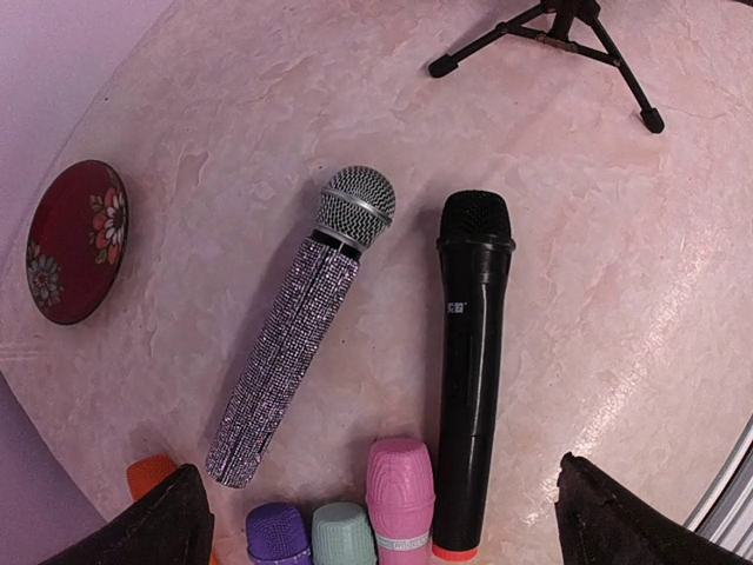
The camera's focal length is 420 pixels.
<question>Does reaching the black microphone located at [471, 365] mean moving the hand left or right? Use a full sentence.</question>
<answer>In this image, the black microphone located at [471, 365] sits on the gripper's right.</answer>
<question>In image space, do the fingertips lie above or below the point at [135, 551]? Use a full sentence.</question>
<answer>The fingertips appear above the point at [135, 551] in the frame.</answer>
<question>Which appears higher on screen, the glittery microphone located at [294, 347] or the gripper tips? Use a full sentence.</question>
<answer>In the frame, the glittery microphone located at [294, 347] appears higher than the gripper tips.</answer>
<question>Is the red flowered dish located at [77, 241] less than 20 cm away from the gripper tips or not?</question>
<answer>no</answer>
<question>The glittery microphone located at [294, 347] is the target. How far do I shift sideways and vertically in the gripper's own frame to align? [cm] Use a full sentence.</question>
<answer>The in-plane displacement from the gripper axis to the glittery microphone located at [294, 347] amounts to 5.2 cm to the left and 6.1 cm down.</answer>
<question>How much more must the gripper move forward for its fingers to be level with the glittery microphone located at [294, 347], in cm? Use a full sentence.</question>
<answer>The forward offset of the glittery microphone located at [294, 347] from the gripper's fingertips along the gripper's axis is 14.9 cm.</answer>
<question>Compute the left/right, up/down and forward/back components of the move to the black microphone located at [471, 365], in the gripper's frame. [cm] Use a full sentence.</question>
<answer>The fingertips will meet the black microphone located at [471, 365] after a gripper-frame move of 5.4 cm to the right, 6.1 cm down and 13.0 cm forward.</answer>
